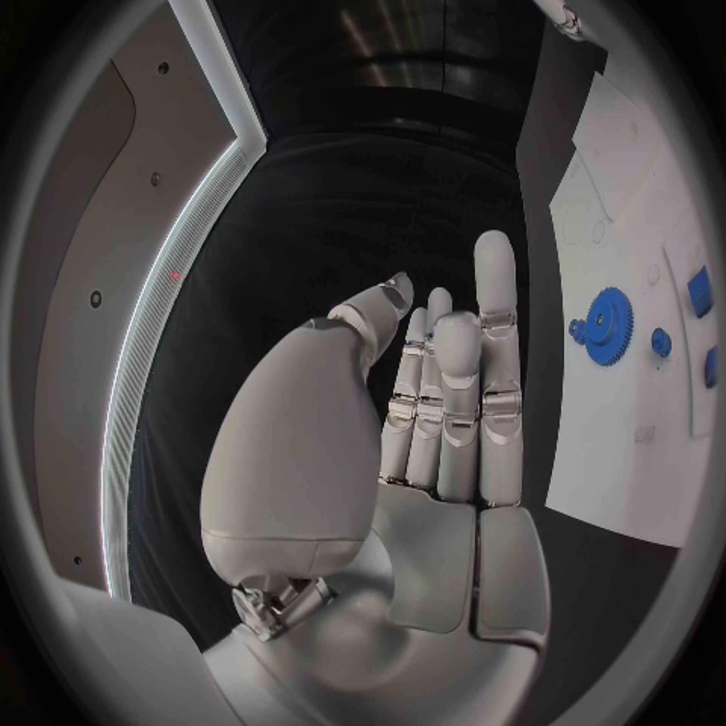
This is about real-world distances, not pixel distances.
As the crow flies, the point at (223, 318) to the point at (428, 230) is 714 mm.
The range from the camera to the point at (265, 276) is 614 mm.
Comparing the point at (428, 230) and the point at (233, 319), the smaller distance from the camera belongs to the point at (428, 230).
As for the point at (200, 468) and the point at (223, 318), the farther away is the point at (223, 318).
